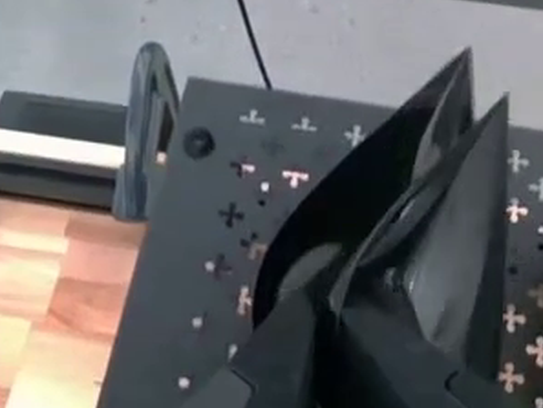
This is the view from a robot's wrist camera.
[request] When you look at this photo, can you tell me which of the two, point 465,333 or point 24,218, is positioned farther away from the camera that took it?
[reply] point 24,218
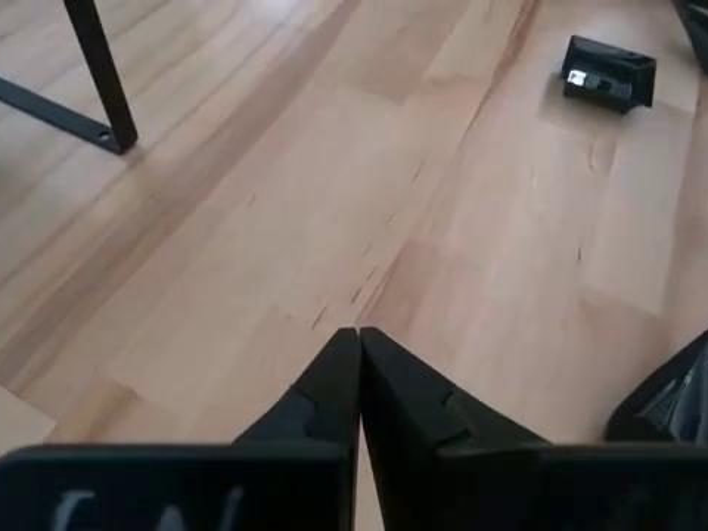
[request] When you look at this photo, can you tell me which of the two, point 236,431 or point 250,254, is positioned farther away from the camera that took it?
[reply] point 250,254
